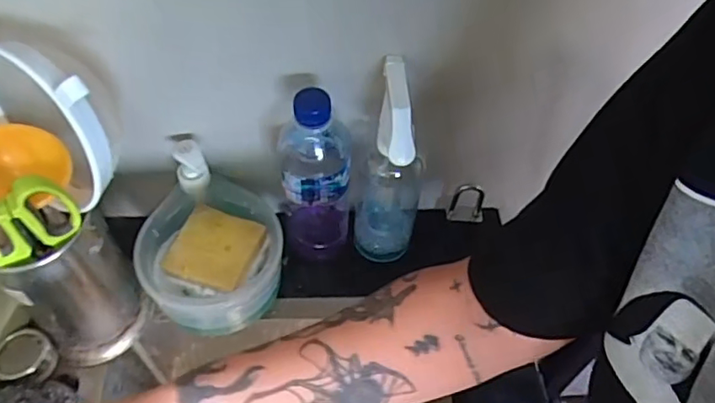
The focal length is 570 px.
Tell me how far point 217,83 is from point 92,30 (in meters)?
0.116

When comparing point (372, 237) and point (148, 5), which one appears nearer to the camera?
point (148, 5)

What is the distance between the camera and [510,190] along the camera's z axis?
2.137ft

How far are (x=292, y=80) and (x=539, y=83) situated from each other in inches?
8.93

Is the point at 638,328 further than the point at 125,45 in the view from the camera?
No

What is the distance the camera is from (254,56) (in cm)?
49.1

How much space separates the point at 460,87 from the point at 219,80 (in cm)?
22.1

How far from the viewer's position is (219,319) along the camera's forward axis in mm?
538

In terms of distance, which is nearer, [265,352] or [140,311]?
[265,352]

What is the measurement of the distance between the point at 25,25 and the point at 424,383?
398 mm

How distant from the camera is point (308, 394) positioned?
388mm

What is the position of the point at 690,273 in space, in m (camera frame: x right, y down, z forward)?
(0.148, 0.032, 0.261)

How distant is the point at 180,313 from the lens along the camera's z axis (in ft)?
1.712

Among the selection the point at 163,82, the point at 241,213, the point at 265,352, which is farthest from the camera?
the point at 241,213

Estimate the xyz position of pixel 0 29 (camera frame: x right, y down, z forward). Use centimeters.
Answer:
(-27.4, -13.2, 41.6)

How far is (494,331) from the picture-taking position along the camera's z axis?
39.9 centimetres

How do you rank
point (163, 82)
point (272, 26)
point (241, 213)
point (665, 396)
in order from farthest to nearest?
point (241, 213) → point (163, 82) → point (272, 26) → point (665, 396)

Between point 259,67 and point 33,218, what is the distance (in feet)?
0.737

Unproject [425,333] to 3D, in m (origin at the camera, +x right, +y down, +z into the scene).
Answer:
(0.047, 0.090, 0.398)

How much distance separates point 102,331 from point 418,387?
31.8cm

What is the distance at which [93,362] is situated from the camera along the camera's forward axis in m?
0.552

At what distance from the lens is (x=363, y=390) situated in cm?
39.5

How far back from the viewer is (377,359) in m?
0.393
